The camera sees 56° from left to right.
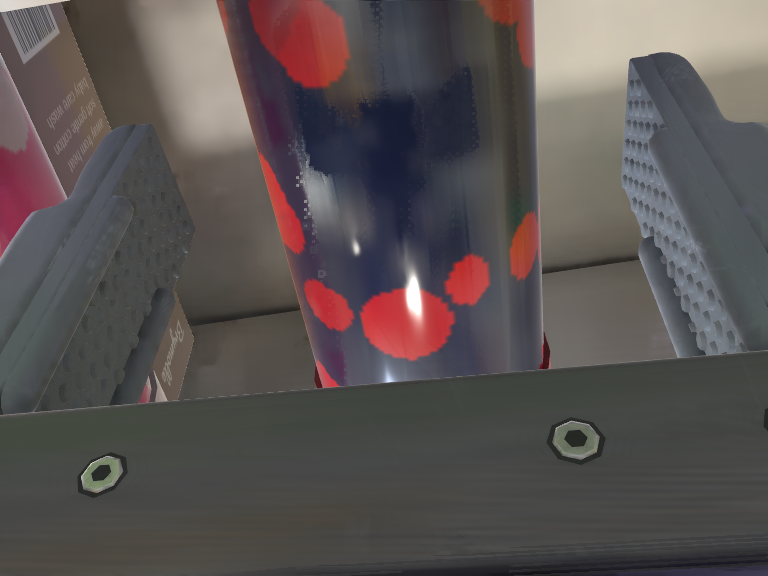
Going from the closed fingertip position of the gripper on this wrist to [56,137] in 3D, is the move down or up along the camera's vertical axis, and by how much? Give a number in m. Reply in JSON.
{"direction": "up", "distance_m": 0.041}

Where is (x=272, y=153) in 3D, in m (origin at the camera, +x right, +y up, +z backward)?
(-0.027, 0.033, -0.174)

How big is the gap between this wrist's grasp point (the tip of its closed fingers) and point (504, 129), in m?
0.03

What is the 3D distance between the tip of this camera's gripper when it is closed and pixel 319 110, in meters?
0.02

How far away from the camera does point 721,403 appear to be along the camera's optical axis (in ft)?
0.20

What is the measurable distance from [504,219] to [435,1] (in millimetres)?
58

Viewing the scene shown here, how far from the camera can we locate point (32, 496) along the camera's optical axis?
0.217 ft

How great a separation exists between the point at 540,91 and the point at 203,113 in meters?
0.23

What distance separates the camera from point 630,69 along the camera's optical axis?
13.5 cm

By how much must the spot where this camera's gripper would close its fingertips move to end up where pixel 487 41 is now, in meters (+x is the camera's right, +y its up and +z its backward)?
(0.021, 0.024, -0.002)

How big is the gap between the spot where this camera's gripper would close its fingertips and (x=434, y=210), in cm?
2.3

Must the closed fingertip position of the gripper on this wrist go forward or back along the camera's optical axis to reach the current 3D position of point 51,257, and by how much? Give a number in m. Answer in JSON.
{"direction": "back", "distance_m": 0.037}

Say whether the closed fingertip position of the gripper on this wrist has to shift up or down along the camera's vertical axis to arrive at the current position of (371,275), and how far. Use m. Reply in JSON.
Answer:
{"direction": "down", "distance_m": 0.026}

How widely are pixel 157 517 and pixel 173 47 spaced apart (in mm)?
449

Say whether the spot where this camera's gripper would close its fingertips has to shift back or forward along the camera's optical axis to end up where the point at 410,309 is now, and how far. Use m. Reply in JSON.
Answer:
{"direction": "forward", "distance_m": 0.034}

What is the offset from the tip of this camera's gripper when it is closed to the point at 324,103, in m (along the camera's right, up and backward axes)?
(-0.014, 0.011, -0.004)

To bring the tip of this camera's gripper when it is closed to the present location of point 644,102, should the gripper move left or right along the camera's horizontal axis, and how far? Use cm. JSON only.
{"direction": "right", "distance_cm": 4.5}

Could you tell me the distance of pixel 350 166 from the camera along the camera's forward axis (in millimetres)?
162

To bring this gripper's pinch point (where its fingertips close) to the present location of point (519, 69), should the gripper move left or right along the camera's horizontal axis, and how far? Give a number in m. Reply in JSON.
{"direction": "right", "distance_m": 0.030}

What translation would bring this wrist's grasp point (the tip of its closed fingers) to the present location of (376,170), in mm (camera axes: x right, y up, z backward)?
(-3, -2, -11)
